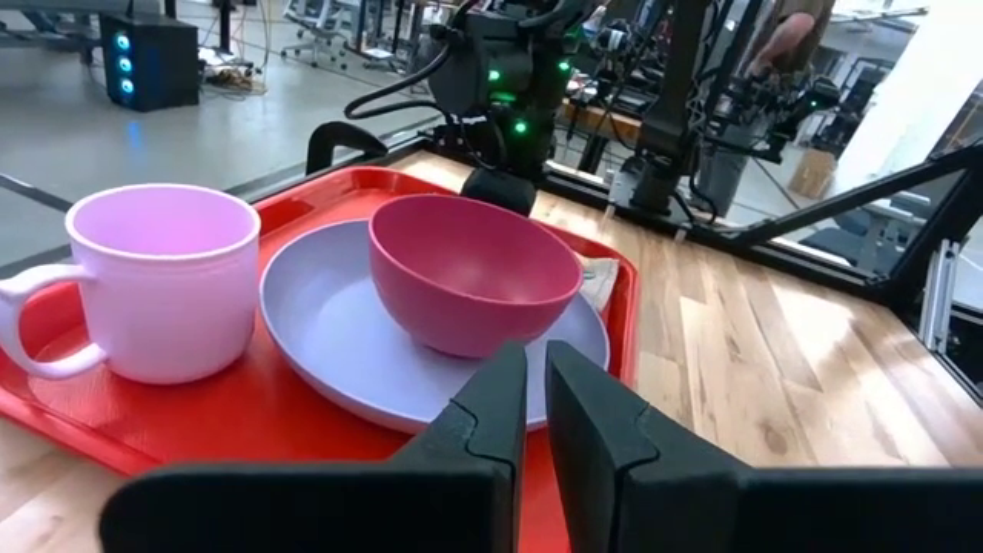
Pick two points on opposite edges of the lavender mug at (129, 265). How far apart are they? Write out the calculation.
Real size ≈ 10.7 cm
Edges: (127, 376), (131, 186)
Size in pixels = √((131 − 127)² + (376 − 186)²) = 190 px
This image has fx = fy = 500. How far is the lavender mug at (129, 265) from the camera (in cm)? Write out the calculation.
Depth = focal length × real size / size in pixels = 500 × 10.7 / 190 = 28.2 cm
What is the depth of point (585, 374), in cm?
8.7
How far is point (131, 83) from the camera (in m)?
2.849
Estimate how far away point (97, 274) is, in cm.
23.2
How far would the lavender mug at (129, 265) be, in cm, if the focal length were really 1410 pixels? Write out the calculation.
Depth = focal length × real size / size in pixels = 1410 × 10.7 / 190 = 79.4 cm
